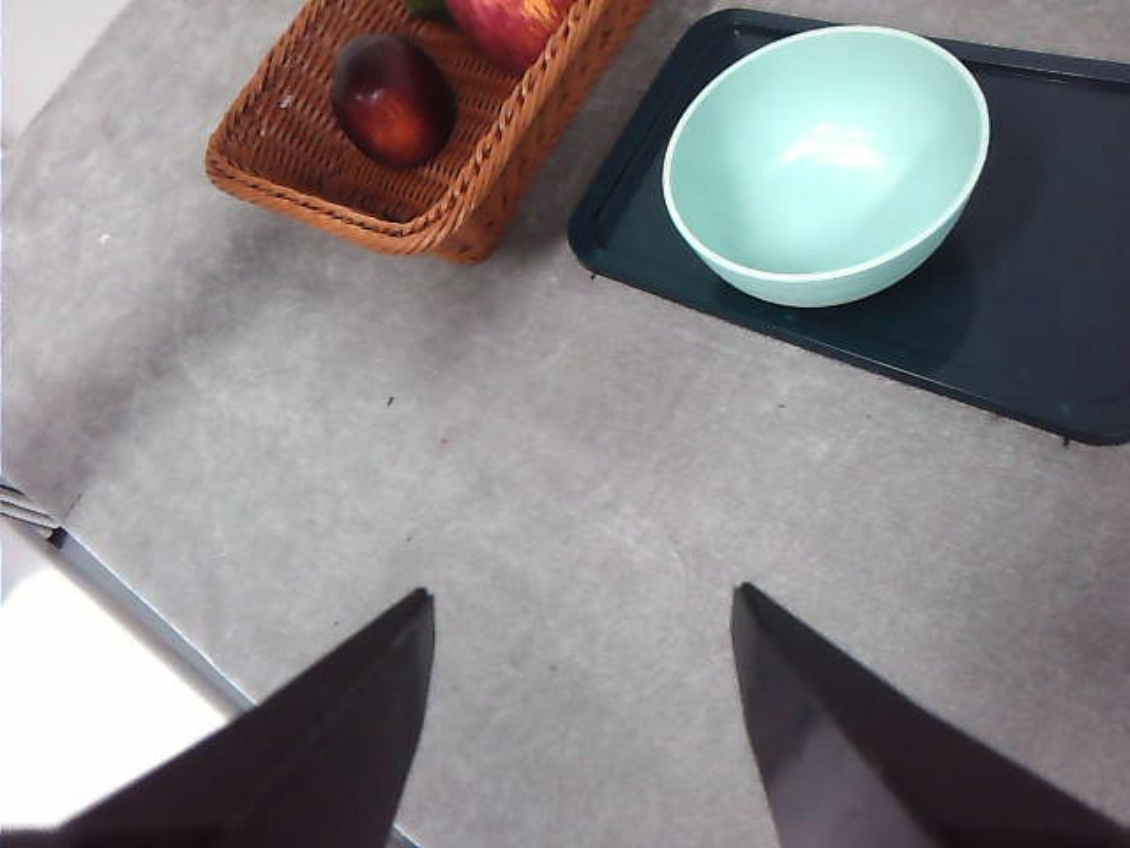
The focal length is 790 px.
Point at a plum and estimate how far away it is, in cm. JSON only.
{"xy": [392, 98], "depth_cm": 41.1}
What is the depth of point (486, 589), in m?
0.349
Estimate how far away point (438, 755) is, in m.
0.328
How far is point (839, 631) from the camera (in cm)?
29.3
